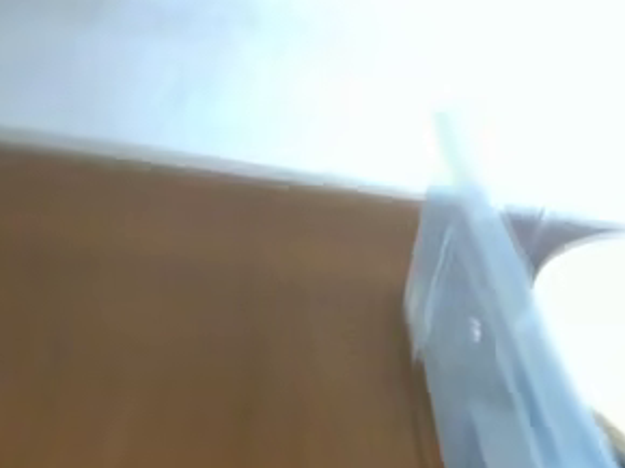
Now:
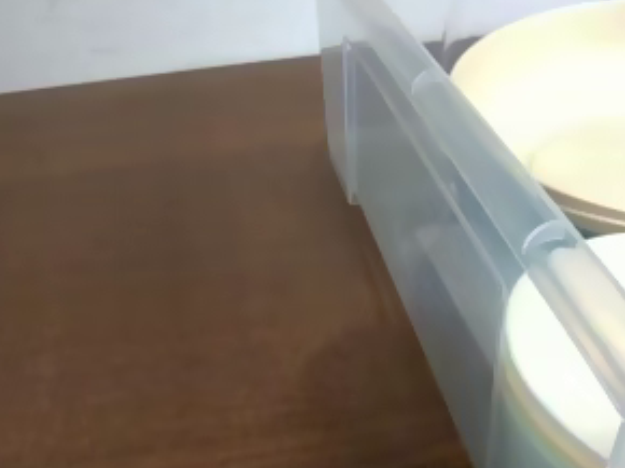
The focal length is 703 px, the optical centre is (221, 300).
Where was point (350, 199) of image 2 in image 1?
[414, 354]
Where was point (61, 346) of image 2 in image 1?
[129, 428]
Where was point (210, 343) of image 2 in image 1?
[262, 463]
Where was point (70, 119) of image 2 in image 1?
[169, 202]
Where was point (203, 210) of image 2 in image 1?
[276, 327]
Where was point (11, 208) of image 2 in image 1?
[103, 277]
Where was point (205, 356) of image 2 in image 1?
out of view
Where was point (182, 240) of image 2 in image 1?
[253, 353]
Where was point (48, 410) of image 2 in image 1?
out of view
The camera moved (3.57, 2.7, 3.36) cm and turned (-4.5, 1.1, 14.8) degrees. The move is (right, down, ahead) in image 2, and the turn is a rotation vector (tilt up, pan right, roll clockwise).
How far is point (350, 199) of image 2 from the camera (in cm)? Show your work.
In image 1: (414, 354)
Lens distortion: small
With the camera's turn undone = (414, 354) rotated by (4.5, -1.1, -14.8) degrees = (400, 250)
Shift in y = 250 - 199 = 51 px
Pixels from centre = 250 - 300 = -50 px
Depth = (focal length · move down - pixels from centre · move ahead) / shift = (703 · 2.7 - (-50) · 3.36) / 51 = (1898.1 - (-168)) / 51 = 2066.1 / 51 = 40.5 cm
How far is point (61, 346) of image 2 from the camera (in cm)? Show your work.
In image 1: (129, 428)
Lens distortion: small
With the camera's turn undone = (129, 428) rotated by (4.5, -1.1, -14.8) degrees = (145, 393)
Shift in x = 145 - 61 = 84 px
Pixels from centre = 145 - 221 = -76 px
Depth = (focal length · move right - pixels from centre · move ahead) / shift = (703 · 3.57 - (-76) · 3.36) / 84 = (2509.71 - (-255.36)) / 84 = 2765.07 / 84 = 32.9 cm
